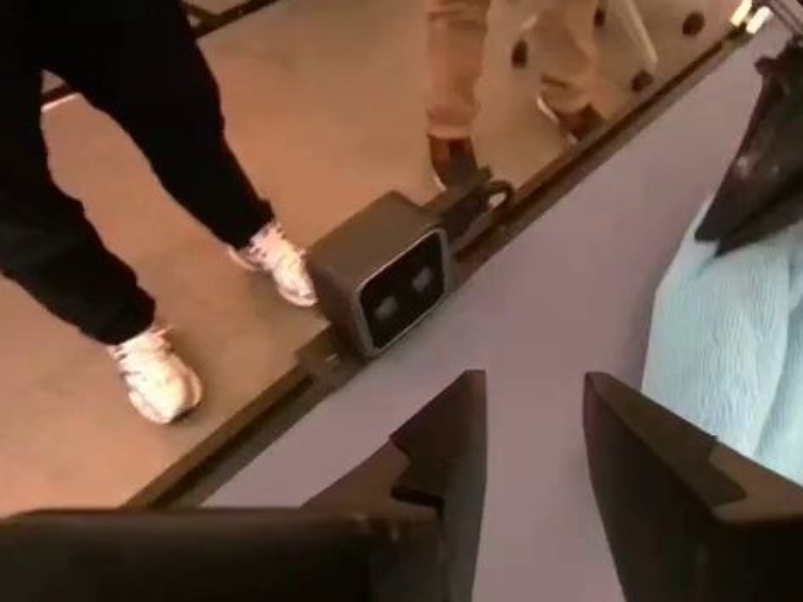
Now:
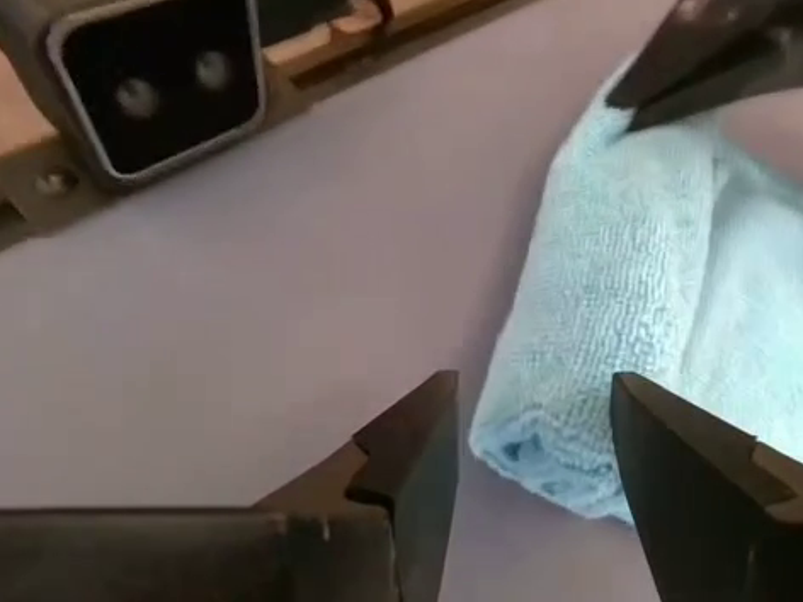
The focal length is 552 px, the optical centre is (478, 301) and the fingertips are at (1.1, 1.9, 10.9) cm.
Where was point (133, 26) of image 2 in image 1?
[388, 272]
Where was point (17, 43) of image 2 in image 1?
[334, 297]
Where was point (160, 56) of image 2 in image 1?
[399, 282]
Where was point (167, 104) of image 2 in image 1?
[401, 304]
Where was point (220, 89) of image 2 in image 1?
[426, 286]
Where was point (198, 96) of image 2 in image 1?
[415, 294]
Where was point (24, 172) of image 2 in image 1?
[316, 355]
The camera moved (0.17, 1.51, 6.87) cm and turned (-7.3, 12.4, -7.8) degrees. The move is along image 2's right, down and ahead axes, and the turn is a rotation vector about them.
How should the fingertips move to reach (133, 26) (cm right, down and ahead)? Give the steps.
Same point in image 1: (388, 272)
Lens distortion: small
With the camera's turn undone = (388, 272) rotated by (7.3, -12.4, 7.8) degrees = (267, 175)
Parallax in y = 175 - 26 = 149 px
Pixels from centre = 175 - 301 = -126 px
Depth = (focal length * move down - pixels from centre * move ahead) / parallax = (552 * 1.51 - (-126) * 6.87) / 149 = (833.52 - (-865.62)) / 149 = 1699.14 / 149 = 11.4 cm
Right of the camera = (x - centre x) * depth / focal length = (133 - 478) * 11.4 / 552 = -7.1 cm
Down from the camera = (y - centre y) * depth / focal length = (26 - 301) * 11.4 / 552 = -5.7 cm
Offset = (right, down, depth) - fingertips = (-7.1, -5.7, 11.4) - (1.1, 1.9, 10.9) = (-8.2, -7.6, 0.5) cm
Is that point where the fingertips would close? no
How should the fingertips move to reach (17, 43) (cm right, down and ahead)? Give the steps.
Same point in image 1: (334, 297)
Lens distortion: small
With the camera's turn undone = (334, 297) rotated by (7.3, -12.4, 7.8) degrees = (201, 192)
Parallax in x = 201 - 17 = 184 px
Pixels from centre = 201 - 478 = -277 px
Depth = (focal length * move right - pixels from centre * move ahead) / parallax = (552 * 0.17 - (-277) * 6.87) / 184 = (93.84 - (-1902.99)) / 184 = 1996.83 / 184 = 10.9 cm
Right of the camera = (x - centre x) * depth / focal length = (17 - 478) * 10.9 / 552 = -9.1 cm
Down from the camera = (y - centre y) * depth / focal length = (43 - 301) * 10.9 / 552 = -5.1 cm
Offset = (right, down, depth) - fingertips = (-9.1, -5.1, 10.9) - (1.1, 1.9, 10.9) = (-10.2, -7.0, 0.0) cm
Is that point where the fingertips would close? no
